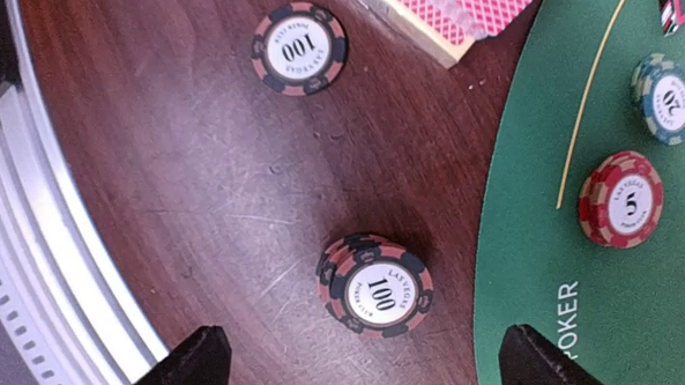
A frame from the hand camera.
Spin the picture half a turn in its own plane. Which side of the metal rail at <30, 251> is the red chip at <620, 199> on then, right or left? Answer in JSON.
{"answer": "left"}
Taking image rows numbered from the top, is the row of the metal rail at <30, 251> minus the row of the blue poker chip at <664, 98> negative or positive? Answer in JSON.
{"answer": "positive"}
In standard pixel coordinates, does the red chip at <620, 199> have a larger x-coordinate than the metal rail at <30, 251>? Answer in JSON.
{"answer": "yes"}
Mirror this picture across its vertical midline: is the blue poker chip at <664, 98> now right or left of centre? Answer in JSON.
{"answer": "left"}
